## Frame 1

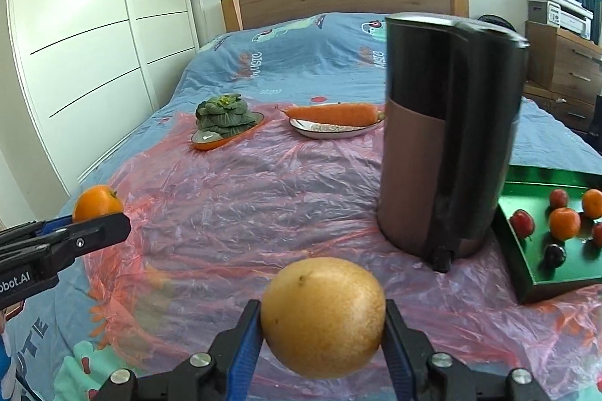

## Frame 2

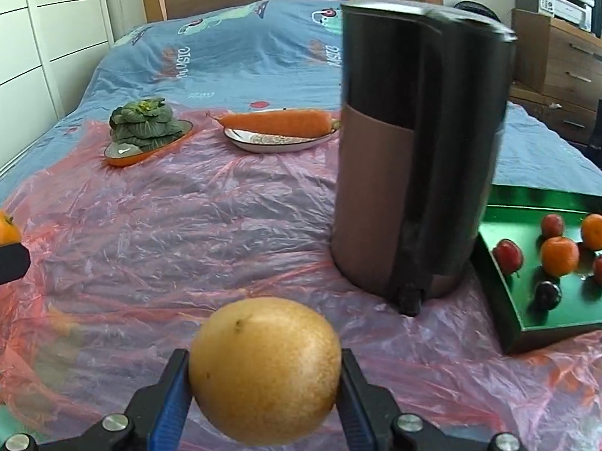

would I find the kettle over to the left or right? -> Right
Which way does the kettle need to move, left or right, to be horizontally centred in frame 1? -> Left
